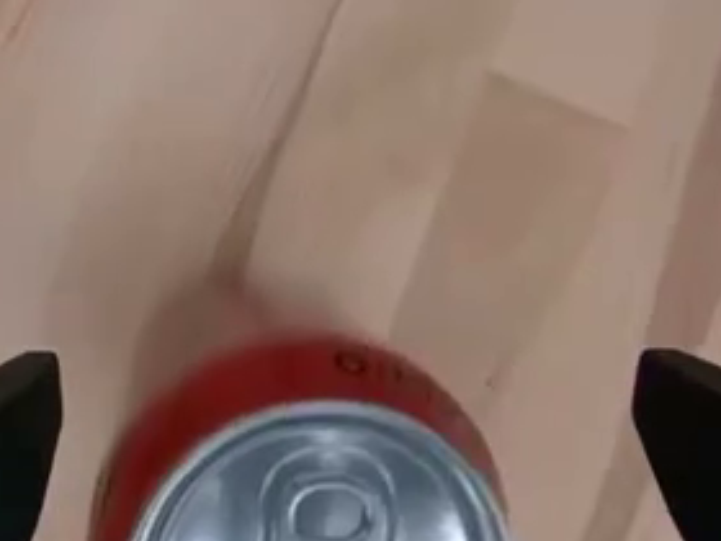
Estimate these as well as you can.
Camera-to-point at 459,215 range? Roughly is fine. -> Depth: 24 cm.
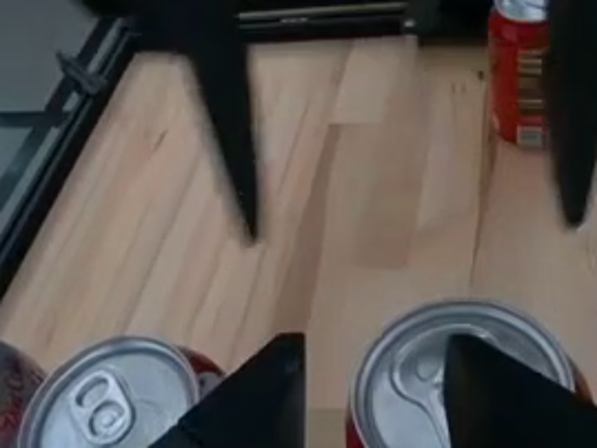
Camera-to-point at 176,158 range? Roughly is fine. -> Depth: 66 cm.
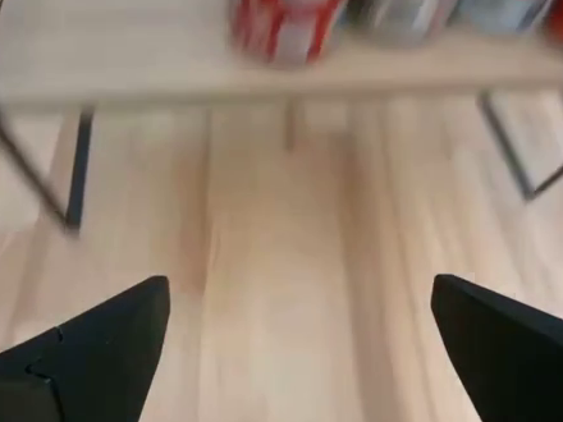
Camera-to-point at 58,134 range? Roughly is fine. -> Depth: 37 cm.
